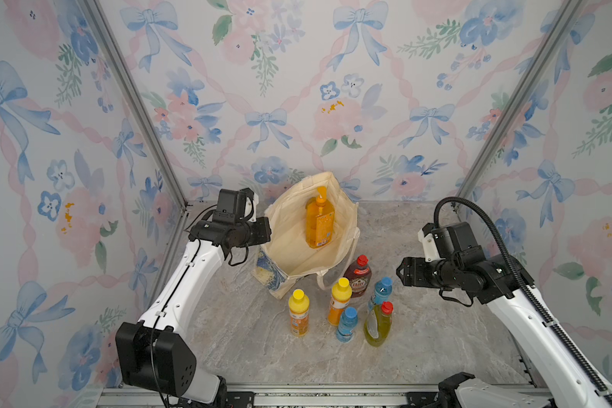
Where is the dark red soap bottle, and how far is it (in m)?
(358, 274), 0.855 m
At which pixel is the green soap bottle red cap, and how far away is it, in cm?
(377, 326), 78.4 cm
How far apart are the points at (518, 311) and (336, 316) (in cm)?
48.7
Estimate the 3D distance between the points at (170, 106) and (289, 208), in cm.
51.3
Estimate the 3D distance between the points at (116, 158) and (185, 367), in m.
0.684
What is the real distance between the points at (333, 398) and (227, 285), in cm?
48.3
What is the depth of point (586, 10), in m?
0.709
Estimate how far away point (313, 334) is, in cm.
88.5
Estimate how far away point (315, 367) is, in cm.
82.4
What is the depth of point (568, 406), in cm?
40.8
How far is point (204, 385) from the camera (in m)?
0.600
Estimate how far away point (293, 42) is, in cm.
81.4
